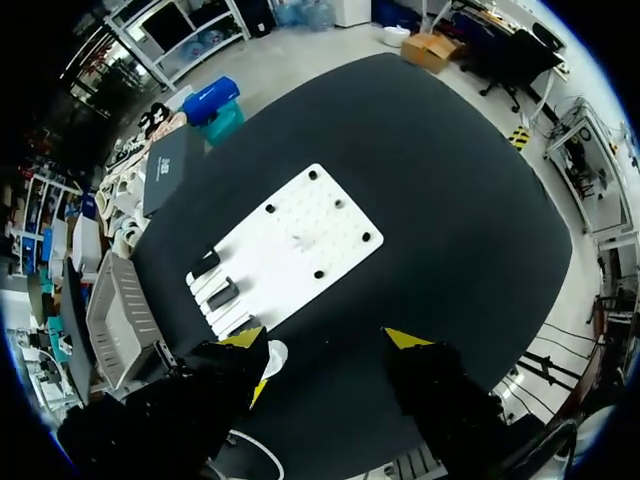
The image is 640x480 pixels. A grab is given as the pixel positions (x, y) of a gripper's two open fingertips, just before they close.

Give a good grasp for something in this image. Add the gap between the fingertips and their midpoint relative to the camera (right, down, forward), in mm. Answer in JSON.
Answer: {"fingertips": [[221, 284], [236, 306]], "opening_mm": 42, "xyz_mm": [-145, 66, 291]}

